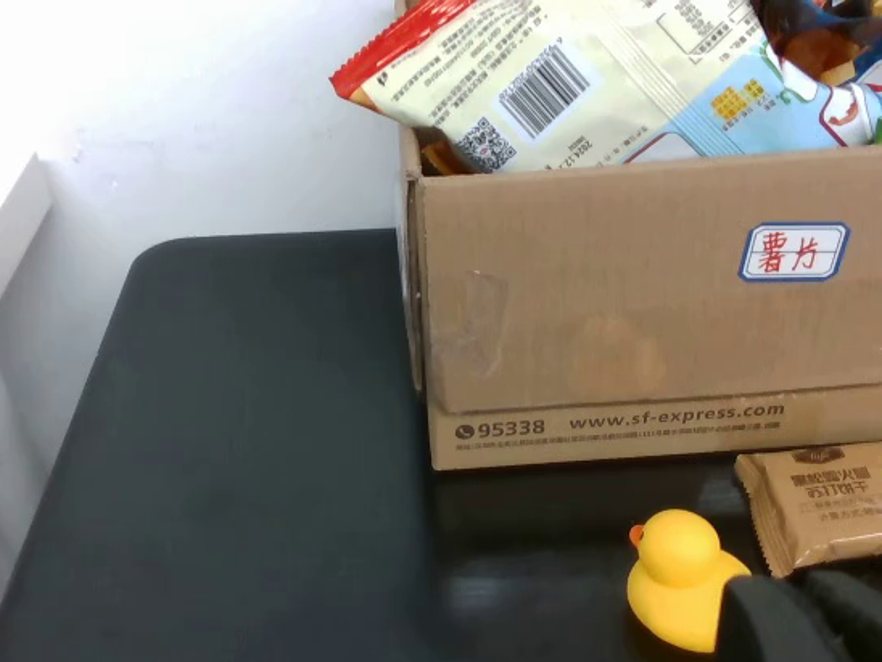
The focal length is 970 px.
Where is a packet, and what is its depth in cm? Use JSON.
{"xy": [831, 503], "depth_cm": 34.9}
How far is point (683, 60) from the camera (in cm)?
32.2
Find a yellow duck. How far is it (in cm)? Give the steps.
Location: (681, 572)
Edges: (653, 631), (705, 521)
Size in the image = √((705 − 653)² + (631 − 521)²) = 122 px
Real size ≈ 4.1 cm
Distance from the camera = focal length × real size ÷ size in the image = 970 × 4.1 ÷ 122 = 32.6 cm
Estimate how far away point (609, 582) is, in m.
0.346
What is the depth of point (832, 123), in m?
0.331
